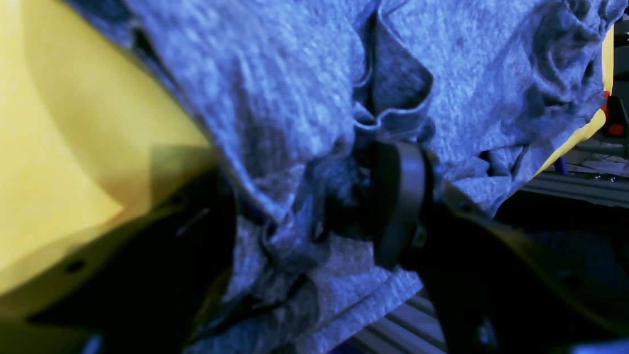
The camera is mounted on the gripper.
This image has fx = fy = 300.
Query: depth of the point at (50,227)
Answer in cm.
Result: 8.8
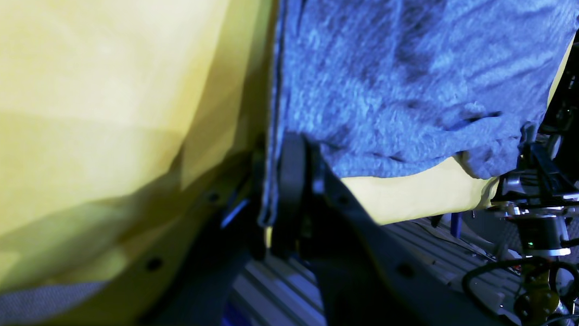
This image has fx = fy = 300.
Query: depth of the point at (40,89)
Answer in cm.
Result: 6.9
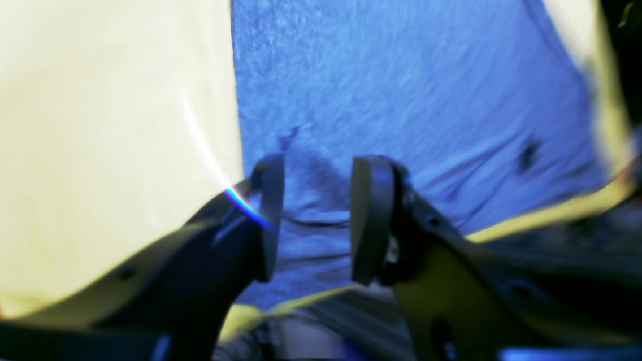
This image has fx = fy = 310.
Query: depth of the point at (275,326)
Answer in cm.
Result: 26.5
